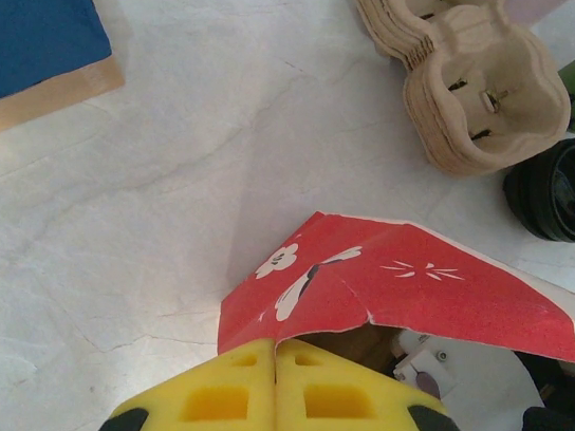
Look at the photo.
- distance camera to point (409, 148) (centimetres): 38.2
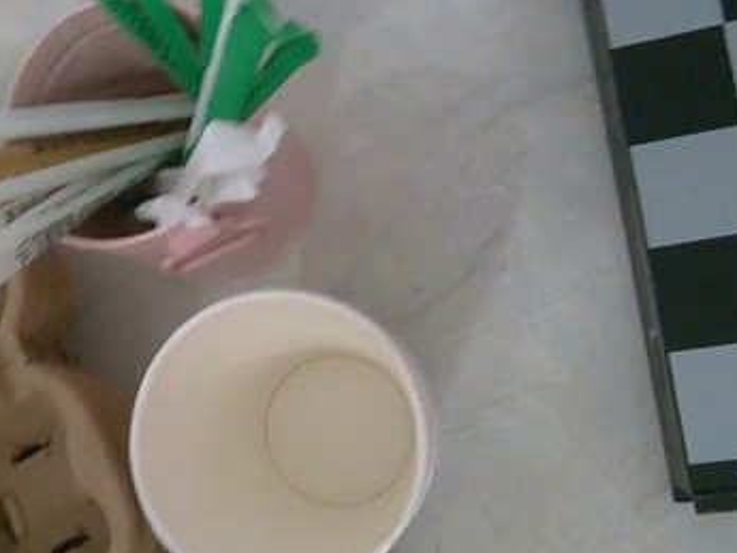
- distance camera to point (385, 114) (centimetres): 39.9
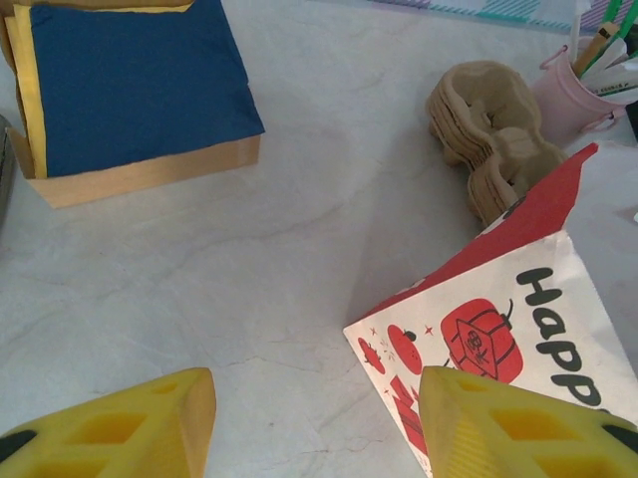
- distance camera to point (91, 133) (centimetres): 36.9
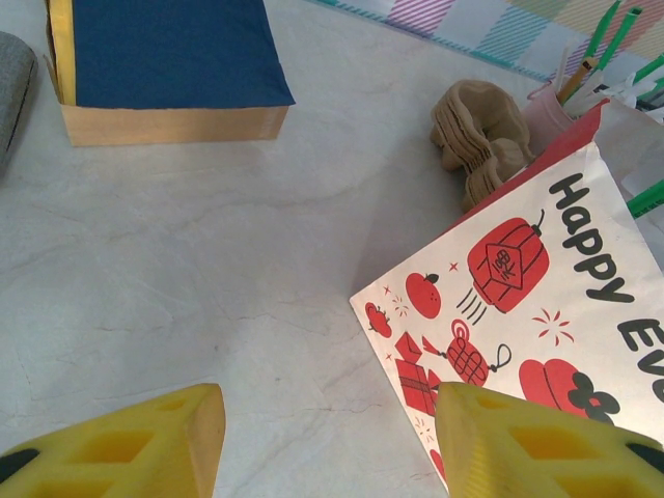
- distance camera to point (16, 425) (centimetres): 28.2
